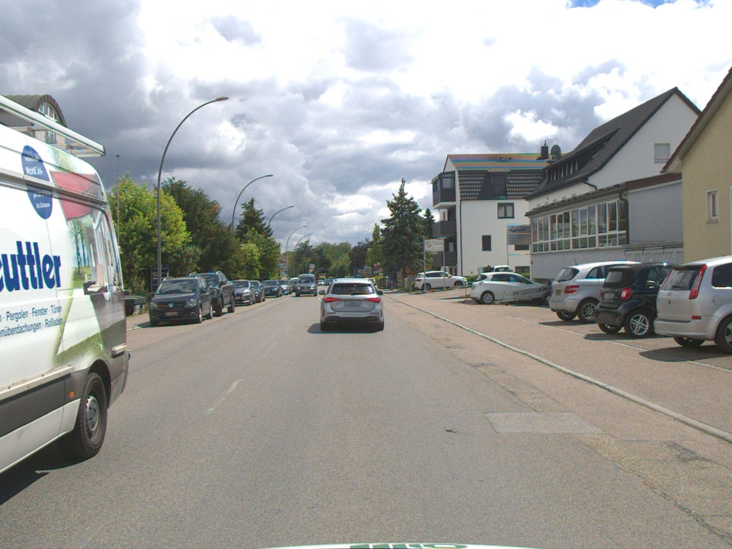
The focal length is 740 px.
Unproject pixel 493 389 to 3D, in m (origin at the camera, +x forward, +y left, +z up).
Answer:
(9.89, -1.72, -1.47)

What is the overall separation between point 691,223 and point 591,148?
30.9m

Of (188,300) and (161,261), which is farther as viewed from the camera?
(161,261)

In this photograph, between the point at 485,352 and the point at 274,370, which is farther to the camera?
the point at 485,352

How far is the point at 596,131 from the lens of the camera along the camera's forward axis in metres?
59.6

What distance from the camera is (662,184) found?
93.0 feet

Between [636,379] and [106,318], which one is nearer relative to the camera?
[106,318]

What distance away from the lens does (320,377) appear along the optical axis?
11.1m

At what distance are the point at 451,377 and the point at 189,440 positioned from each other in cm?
518

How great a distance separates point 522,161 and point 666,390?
64.0 m

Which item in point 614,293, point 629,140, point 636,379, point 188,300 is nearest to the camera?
point 636,379

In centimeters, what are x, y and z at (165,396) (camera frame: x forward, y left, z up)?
(948, 257, -149)

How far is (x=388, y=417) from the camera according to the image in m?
8.07

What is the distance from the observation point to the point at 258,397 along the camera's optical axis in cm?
937

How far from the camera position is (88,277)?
249 inches

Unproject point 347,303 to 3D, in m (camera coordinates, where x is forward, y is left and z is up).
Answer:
(19.89, 0.50, -0.74)

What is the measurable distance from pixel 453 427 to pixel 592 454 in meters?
1.56

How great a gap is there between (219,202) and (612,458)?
45.7 m

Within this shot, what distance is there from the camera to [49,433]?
17.5ft

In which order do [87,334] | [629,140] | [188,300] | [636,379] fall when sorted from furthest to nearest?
[629,140], [188,300], [636,379], [87,334]

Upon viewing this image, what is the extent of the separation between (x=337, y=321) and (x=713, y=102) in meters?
12.1

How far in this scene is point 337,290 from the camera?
66.1 feet

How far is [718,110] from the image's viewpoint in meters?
21.0
